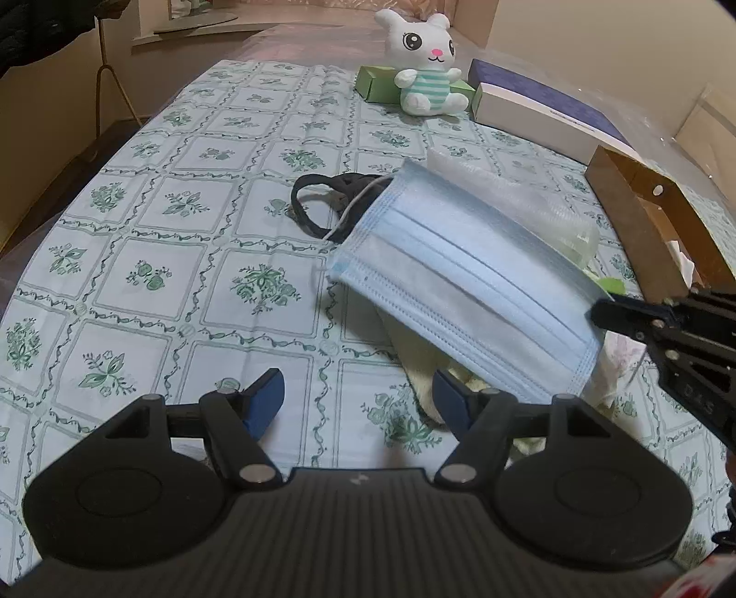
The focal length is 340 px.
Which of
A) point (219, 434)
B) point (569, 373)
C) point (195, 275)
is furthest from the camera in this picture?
point (195, 275)

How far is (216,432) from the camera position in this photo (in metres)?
0.07

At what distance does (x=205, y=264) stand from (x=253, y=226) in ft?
0.18

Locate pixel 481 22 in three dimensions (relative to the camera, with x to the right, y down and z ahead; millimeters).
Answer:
(523, -1173, 1070)

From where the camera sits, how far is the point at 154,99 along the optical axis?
3.857ft

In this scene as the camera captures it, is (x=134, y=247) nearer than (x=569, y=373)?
No

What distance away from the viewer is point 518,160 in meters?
0.45

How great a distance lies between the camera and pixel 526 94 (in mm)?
509

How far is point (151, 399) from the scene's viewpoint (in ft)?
0.27

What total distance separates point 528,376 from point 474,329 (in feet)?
0.15

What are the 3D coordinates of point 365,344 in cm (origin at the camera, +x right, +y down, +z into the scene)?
(0.4, 3.5, 23.3)

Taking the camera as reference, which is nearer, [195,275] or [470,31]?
[195,275]

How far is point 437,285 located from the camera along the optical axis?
0.20 metres

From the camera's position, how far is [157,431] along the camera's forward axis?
0.07m

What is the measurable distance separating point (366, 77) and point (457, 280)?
44.8 cm

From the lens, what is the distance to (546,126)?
0.47m

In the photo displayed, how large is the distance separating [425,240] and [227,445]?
165 millimetres

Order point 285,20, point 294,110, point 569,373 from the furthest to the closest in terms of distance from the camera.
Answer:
point 285,20
point 294,110
point 569,373

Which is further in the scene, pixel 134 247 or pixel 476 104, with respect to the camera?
pixel 476 104

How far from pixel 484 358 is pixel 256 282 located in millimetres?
170

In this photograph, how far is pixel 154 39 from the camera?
95.6 centimetres

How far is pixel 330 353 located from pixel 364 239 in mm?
78

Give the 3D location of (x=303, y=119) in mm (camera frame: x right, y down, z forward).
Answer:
(-78, -235, 418)
